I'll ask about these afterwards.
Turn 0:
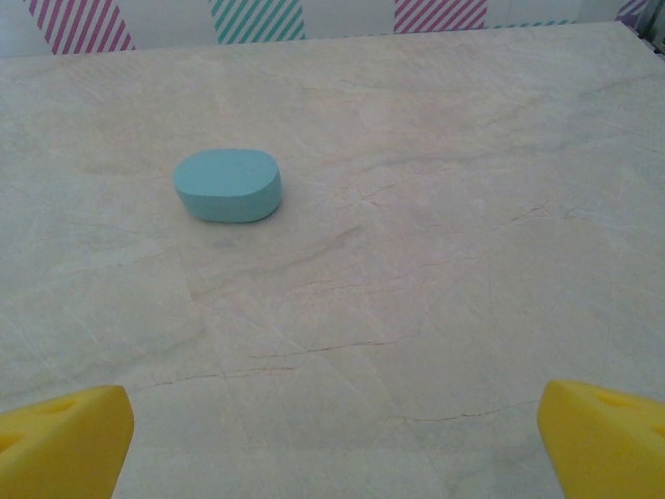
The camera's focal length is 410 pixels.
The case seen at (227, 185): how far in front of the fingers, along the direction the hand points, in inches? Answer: Approximately 5.6in.
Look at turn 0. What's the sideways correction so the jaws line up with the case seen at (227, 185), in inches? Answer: Left: 2.2in.
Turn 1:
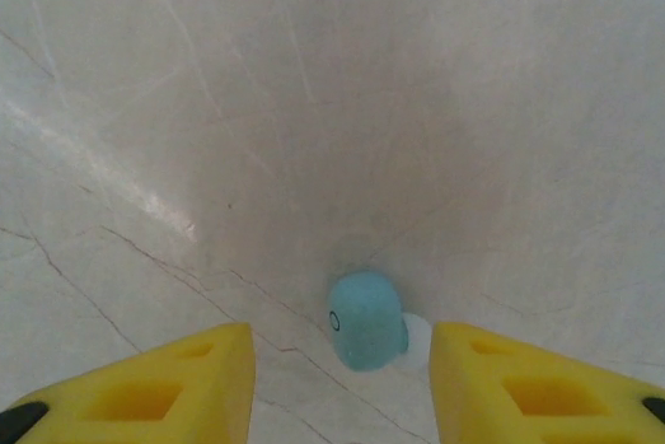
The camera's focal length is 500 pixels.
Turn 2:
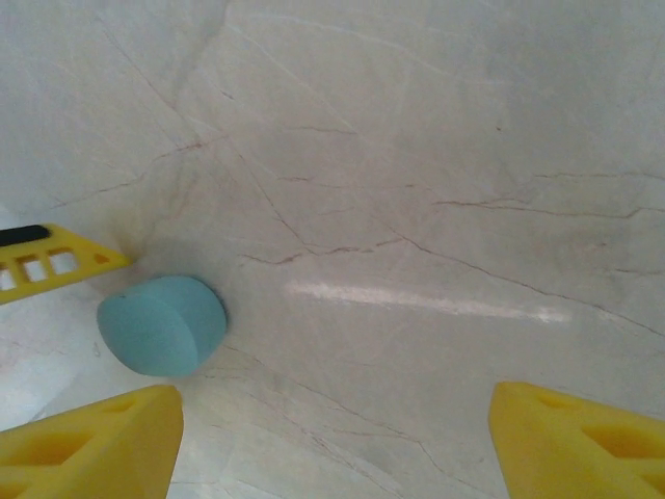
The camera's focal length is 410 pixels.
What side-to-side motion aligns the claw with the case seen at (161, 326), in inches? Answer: Left: 2.7in.
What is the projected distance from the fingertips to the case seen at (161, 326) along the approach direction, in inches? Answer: Approximately 2.6in.
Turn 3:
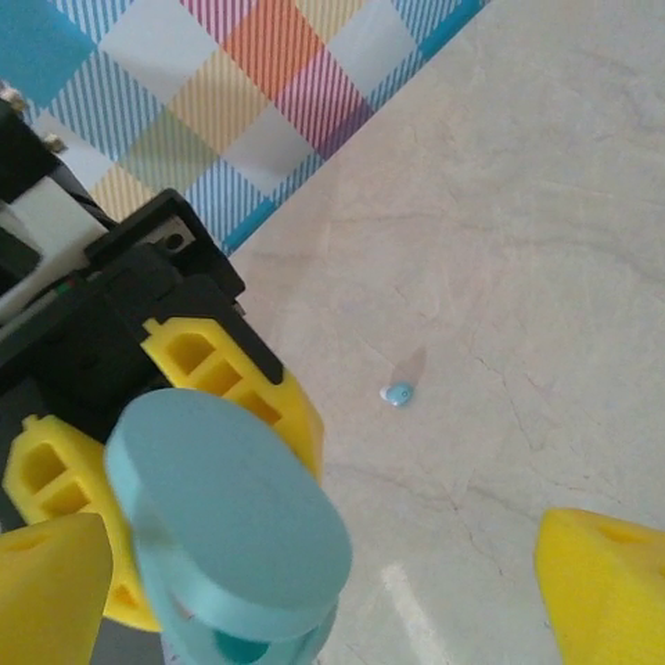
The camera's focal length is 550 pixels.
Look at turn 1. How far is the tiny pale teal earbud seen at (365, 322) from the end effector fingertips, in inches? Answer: Approximately 0.4in.
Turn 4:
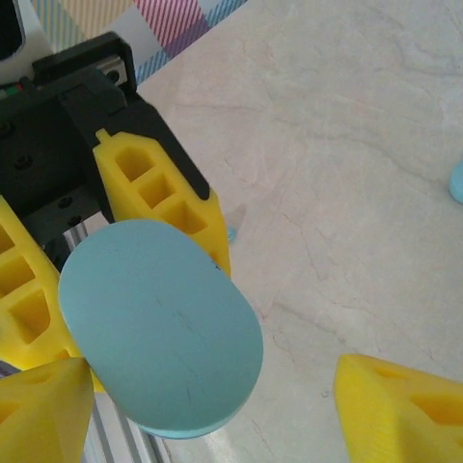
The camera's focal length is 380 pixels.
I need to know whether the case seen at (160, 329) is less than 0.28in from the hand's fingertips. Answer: No.
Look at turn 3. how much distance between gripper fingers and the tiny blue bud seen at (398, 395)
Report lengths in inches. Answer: Approximately 13.9in.
